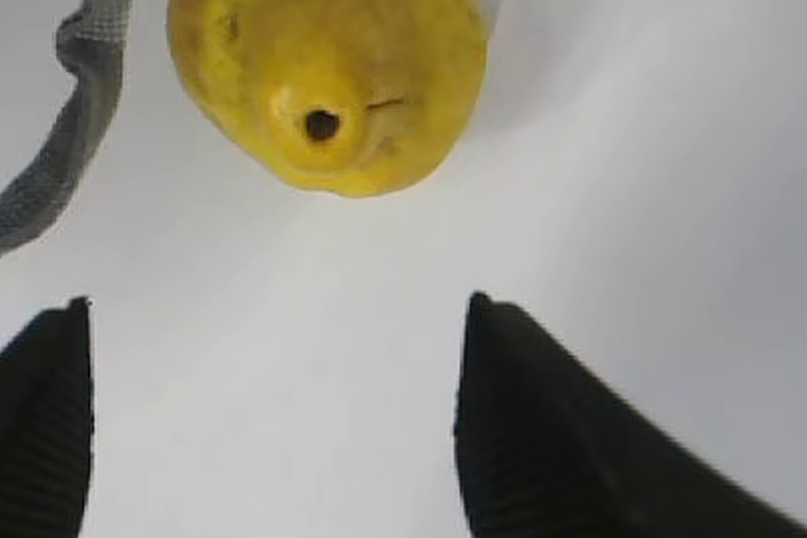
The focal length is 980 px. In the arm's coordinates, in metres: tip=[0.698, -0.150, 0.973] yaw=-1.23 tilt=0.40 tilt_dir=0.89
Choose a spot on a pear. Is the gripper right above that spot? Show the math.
Pear: pixel (330, 29)
Spot straight below the gripper: (377, 213)
Offset right in the picture ≈ -0.002 m
Offset up in the picture ≈ 0.045 m
Picture right, in the arm's axes = (cos(yaw), sin(yaw)) = (cos(-1.23), sin(-1.23)) = (0.334, -0.942)
Picture up, in the arm's axes = (-sin(yaw), cos(yaw)) = (0.942, 0.334)
Move = offset right × picture right + offset up × picture up = -0.002 × (0.334, -0.942) + 0.045 × (0.942, 0.334) = (0.042, 0.017) m
Target = tip + move = (0.698, -0.150) + (0.042, 0.017) = (0.740, -0.133) m
Distance to move = √(0.042² + 0.017²) = 0.045 m
Lined up (within 0.02 m)? 0.045 ≥ 0.02, so no
